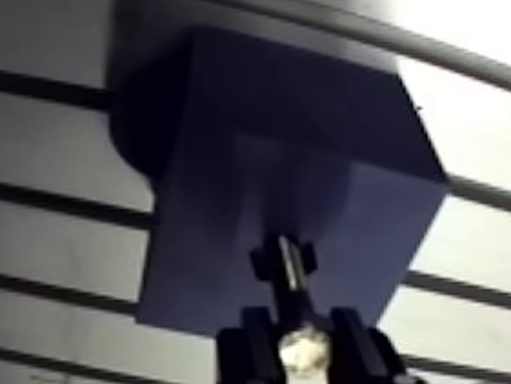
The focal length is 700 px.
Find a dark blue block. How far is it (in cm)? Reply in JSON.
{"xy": [271, 133], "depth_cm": 17.7}
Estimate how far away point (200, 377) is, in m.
0.342
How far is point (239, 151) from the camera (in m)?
0.178
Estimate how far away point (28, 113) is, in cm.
25.3
